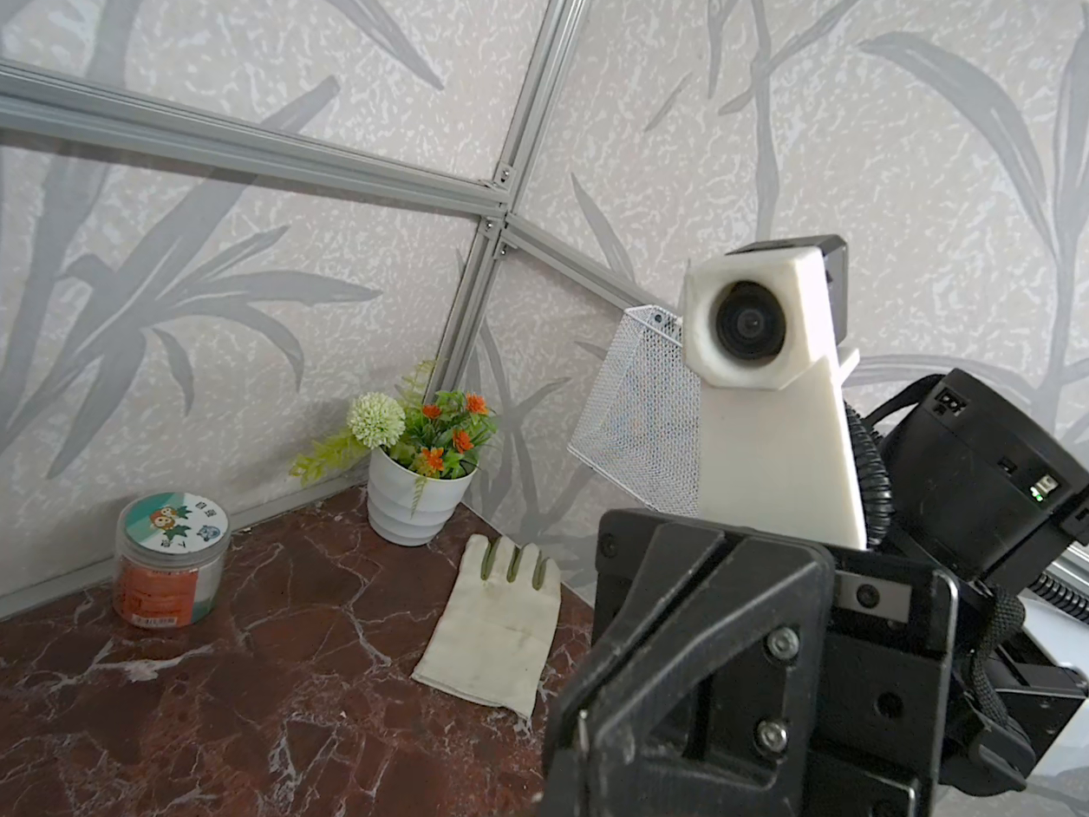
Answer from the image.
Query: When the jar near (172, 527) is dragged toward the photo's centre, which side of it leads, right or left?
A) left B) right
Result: B) right
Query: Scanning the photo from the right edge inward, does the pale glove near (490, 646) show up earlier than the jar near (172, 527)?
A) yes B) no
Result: A) yes
